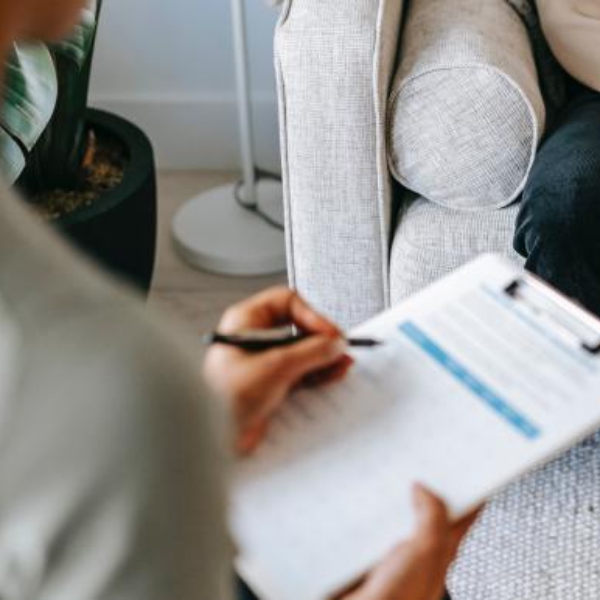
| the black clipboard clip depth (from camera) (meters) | 1.62 |
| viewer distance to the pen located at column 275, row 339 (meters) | 1.53 |
